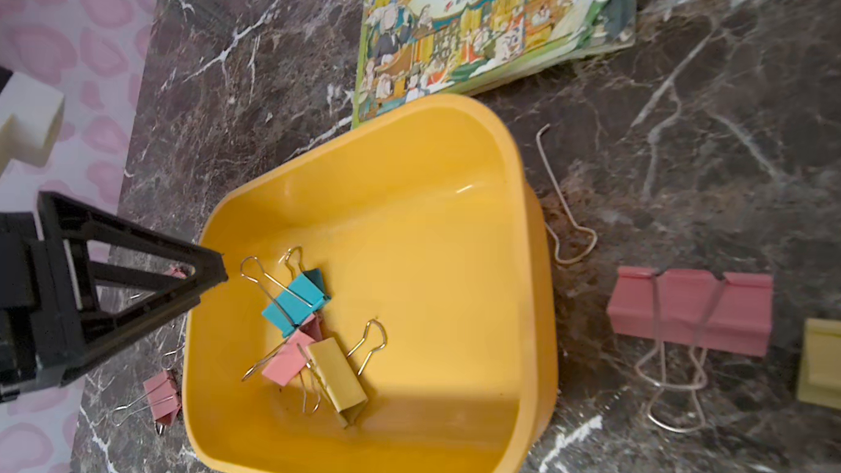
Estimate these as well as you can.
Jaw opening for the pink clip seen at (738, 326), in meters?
I'd say 0.028 m.

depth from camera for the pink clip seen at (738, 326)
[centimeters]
14.2 cm.

